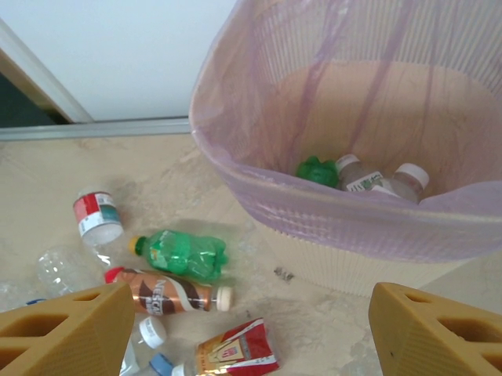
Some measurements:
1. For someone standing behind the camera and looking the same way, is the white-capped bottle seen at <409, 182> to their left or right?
right
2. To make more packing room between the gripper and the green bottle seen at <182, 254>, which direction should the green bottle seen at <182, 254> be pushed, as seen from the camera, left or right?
left
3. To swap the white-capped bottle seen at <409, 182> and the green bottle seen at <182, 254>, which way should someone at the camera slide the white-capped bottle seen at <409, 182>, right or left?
left
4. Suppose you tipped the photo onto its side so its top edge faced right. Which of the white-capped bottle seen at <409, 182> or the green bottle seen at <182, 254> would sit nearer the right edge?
the white-capped bottle
